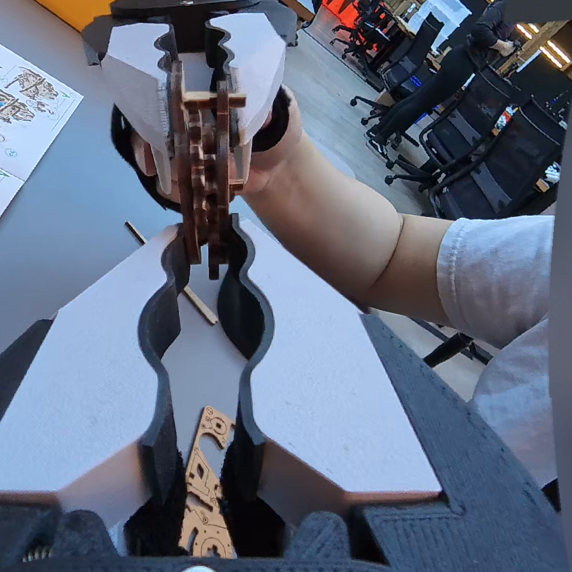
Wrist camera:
Q1. Camera-to-spot at pixel <410, 450> range, in m?
A1. 0.074 metres

Q2. Is the spot at pixel <498, 148> nearer to the point the photo was taken from than the spot at pixel <250, 13>? Yes or no?
A2. no

Q3. Looking at this photo, would you say the spot at pixel <83, 237> is nearer to the camera than the spot at pixel <296, 496>? Yes or no?
A3. no

Q4. Tell me which of the spot at pixel <150, 277> and the spot at pixel <57, 252> is more distant from the lens.
A4. the spot at pixel <57, 252>

